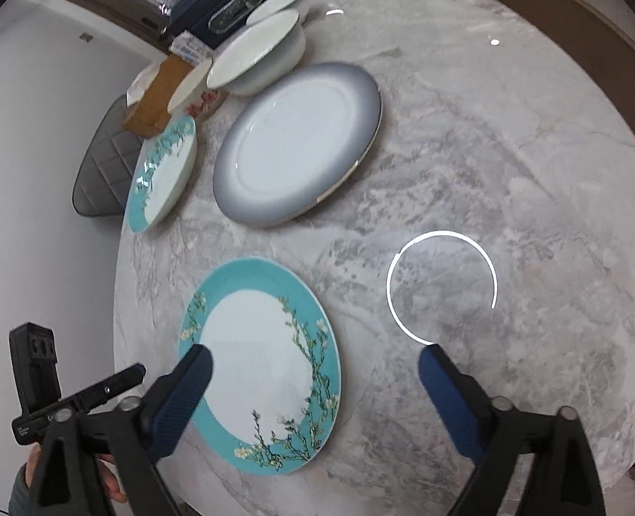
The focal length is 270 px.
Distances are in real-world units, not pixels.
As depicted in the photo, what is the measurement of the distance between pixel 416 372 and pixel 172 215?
14.60 inches

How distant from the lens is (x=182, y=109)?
1.111 ft

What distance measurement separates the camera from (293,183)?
0.243 meters

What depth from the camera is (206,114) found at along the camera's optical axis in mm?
378

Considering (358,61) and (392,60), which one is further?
(358,61)

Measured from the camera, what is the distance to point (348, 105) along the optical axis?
9.17 inches

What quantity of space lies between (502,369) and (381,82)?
0.855ft

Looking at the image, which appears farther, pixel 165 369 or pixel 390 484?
pixel 165 369

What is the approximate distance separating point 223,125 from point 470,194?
34.2 centimetres

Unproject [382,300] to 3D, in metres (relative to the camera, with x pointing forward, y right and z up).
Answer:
(0.177, 0.044, -0.028)

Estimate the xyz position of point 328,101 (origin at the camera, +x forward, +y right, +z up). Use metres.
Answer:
(0.249, 0.012, 0.161)

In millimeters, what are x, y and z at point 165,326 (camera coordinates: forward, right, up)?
(309, -198, -87)

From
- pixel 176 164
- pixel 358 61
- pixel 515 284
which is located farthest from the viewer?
pixel 176 164

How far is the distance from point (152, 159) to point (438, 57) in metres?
0.485

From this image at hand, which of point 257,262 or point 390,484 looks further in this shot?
point 257,262

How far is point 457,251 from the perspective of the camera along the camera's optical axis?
0.158 metres

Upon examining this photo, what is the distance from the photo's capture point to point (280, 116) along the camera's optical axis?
0.282m

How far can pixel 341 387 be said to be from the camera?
0.576 feet

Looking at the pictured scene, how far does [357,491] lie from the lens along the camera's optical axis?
0.145 m

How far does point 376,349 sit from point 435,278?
2.39 inches

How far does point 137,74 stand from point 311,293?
1769 mm

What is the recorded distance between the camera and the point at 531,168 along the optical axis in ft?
0.459

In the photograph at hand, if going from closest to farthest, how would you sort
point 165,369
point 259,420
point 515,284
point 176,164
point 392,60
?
point 515,284, point 259,420, point 392,60, point 165,369, point 176,164
